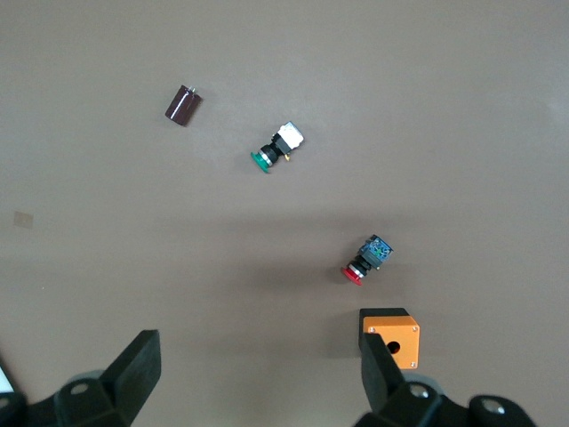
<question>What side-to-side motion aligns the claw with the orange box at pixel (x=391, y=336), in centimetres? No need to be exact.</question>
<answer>Around 17 cm to the right.</answer>
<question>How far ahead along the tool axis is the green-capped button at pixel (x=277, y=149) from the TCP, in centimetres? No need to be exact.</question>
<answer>Around 36 cm to go.</answer>
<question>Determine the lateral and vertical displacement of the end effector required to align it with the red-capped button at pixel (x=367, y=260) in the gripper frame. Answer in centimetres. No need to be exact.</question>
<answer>Go 14 cm to the right and 5 cm down.</answer>
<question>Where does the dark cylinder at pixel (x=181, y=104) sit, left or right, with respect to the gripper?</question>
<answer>Left, judging by the image.</answer>
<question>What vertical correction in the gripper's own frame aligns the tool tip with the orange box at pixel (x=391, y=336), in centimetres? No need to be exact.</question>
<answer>In the end effector's frame, the vertical correction needed to align with the orange box at pixel (x=391, y=336) is 16 cm down.</answer>
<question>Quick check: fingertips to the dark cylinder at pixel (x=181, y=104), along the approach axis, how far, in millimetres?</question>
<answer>Close to 353 mm.</answer>
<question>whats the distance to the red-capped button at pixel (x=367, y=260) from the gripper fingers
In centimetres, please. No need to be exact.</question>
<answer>It measures 39 cm.</answer>
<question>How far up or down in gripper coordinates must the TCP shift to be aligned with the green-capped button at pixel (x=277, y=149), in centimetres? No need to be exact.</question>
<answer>Go 12 cm up.</answer>
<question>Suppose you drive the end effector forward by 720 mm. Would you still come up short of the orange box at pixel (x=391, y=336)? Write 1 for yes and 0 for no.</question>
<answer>0</answer>
